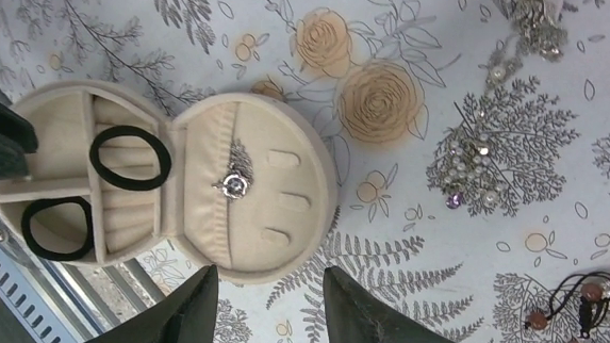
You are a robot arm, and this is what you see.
Q: How far off is the cream round jewelry box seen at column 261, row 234 from the hand's fingertips? Don't use digits.
A: eight centimetres
